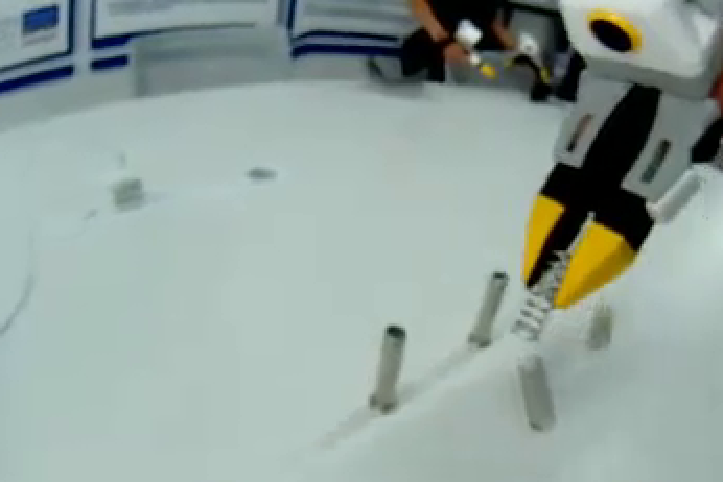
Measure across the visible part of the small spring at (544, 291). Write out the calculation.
Physical size ≈ 4.9 cm
Opposite edges: (524, 336), (563, 251)
Size in the image = √((563 - 524)² + (336 - 251)²) = 94 px
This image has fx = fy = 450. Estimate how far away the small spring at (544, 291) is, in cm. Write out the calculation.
Depth = focal length · physical size / size in the image = 450 · 4.9 / 94 = 23.5 cm
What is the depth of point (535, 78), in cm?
151.5
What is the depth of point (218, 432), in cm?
22.2
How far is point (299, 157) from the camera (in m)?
0.573
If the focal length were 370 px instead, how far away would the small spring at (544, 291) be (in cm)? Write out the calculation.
Depth = focal length · physical size / size in the image = 370 · 4.9 / 94 = 19.3 cm
